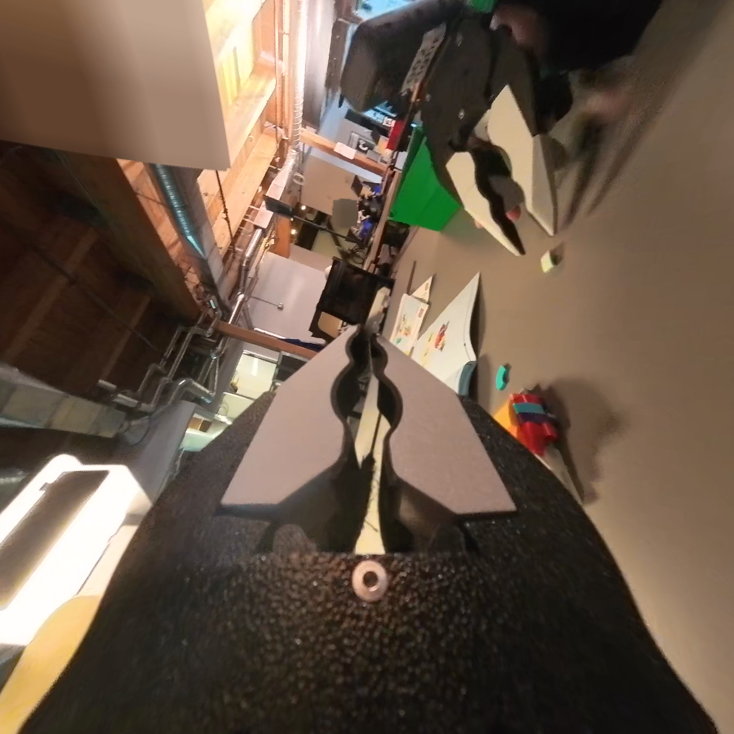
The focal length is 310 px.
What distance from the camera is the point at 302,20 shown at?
15.130 feet

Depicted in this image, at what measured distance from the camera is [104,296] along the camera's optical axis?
11.806ft

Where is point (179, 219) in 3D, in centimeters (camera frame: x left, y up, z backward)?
(198.5, 156.7, -326.6)

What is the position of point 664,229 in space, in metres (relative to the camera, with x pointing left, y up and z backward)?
(-0.153, 0.071, -0.158)

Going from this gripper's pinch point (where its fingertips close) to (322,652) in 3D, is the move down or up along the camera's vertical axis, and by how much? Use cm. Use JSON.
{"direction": "down", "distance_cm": 5.4}

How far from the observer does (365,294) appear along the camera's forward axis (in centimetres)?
235.8

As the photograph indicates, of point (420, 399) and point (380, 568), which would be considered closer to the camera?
point (380, 568)

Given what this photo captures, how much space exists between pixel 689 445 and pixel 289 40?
719.2 cm

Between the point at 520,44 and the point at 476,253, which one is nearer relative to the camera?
the point at 520,44

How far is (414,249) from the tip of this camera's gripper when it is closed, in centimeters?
67.3

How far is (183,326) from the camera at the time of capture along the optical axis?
4963 millimetres

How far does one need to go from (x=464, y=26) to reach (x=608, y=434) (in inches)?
10.89

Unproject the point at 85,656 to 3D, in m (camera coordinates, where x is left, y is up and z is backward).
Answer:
(0.041, -0.042, -0.044)

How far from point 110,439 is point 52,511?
16.098 ft

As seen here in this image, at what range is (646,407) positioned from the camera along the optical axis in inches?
5.53

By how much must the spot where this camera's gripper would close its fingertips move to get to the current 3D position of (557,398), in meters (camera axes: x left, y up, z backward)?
(-0.118, -0.035, -0.039)

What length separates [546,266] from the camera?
9.32 inches

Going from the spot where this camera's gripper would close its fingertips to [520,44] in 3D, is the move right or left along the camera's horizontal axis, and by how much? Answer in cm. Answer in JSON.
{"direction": "right", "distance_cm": 9.7}

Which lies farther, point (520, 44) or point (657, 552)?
point (520, 44)

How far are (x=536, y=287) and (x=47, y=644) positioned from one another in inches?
27.06

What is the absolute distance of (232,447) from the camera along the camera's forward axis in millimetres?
78

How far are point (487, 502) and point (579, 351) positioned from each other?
163 millimetres

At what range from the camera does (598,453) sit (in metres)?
0.15

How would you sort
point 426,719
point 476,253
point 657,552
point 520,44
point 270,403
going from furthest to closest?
1. point 476,253
2. point 520,44
3. point 657,552
4. point 270,403
5. point 426,719

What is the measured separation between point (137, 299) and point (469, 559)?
4.88 m

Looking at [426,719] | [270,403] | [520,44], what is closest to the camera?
[426,719]

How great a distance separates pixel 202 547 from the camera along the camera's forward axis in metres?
0.06
